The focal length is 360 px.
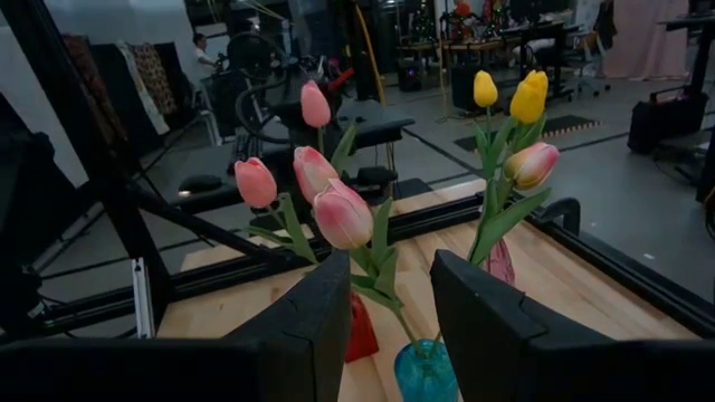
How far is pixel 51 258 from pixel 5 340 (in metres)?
2.829

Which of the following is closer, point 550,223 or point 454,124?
point 550,223

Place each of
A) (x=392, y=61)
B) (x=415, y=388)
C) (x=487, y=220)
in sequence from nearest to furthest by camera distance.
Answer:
1. (x=487, y=220)
2. (x=415, y=388)
3. (x=392, y=61)

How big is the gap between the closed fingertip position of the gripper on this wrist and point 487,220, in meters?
0.236

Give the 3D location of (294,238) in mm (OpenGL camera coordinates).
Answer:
(-68, -37, -370)

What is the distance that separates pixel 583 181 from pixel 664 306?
2426 mm

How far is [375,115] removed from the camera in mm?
1166

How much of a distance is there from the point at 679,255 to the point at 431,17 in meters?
4.496

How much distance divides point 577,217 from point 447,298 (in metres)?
0.724

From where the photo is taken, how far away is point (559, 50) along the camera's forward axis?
4.270m

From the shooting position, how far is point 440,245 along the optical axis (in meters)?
0.704

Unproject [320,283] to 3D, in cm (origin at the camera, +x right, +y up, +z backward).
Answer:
(-0.9, -1.8, -8.0)

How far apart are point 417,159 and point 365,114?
240.2 cm

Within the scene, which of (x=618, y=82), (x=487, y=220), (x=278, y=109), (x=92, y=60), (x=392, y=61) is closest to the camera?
(x=487, y=220)

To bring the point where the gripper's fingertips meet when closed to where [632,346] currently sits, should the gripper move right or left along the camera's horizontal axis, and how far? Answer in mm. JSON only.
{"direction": "right", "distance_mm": 19}

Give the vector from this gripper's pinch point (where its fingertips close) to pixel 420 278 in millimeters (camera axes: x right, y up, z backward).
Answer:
(91, -112, -513)

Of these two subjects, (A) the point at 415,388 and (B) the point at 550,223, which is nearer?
(A) the point at 415,388

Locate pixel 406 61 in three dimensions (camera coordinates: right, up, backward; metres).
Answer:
(0.701, 2.194, -5.645)

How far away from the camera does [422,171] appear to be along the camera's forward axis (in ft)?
10.609

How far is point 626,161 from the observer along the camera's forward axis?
2.734 metres

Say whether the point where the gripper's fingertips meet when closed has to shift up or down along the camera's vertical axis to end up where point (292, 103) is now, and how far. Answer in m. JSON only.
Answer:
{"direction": "up", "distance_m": 0.139}

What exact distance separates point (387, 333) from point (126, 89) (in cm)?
499.9

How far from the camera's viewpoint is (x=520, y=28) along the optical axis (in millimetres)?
4221

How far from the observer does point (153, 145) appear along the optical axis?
4.564 m

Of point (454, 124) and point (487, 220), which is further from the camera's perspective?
point (454, 124)

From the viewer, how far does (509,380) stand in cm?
6.3

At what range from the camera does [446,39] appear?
502.6 cm
